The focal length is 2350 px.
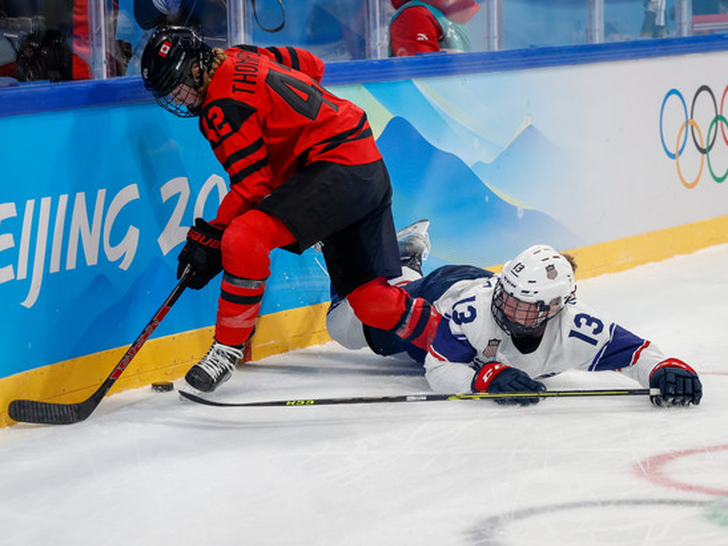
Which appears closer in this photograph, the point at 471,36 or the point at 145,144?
the point at 145,144

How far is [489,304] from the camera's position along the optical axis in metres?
7.10

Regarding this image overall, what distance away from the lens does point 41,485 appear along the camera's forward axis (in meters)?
5.71

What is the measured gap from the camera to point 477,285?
296 inches

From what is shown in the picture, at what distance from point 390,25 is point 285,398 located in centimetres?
306

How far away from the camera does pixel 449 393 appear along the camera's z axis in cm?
701

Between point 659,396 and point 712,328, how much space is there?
2.47 meters

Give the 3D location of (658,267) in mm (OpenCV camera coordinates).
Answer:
(1508, -31, 12050)

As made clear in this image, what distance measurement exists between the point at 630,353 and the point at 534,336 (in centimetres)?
30

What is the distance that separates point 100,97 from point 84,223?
1.40 feet

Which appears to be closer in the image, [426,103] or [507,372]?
[507,372]

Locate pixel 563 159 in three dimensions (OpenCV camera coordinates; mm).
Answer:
(965, -550, 11358)

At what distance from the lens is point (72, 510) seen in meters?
5.33

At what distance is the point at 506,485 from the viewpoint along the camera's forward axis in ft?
17.9

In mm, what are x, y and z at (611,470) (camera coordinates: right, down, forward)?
(593, 474, 5629)

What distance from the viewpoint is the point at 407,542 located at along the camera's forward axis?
15.7 ft

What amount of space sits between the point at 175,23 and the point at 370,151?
1.01 meters

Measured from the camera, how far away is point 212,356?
7165 mm

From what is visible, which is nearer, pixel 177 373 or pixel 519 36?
pixel 177 373

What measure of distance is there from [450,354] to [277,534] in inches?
89.8

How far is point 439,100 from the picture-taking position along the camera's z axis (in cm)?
1009
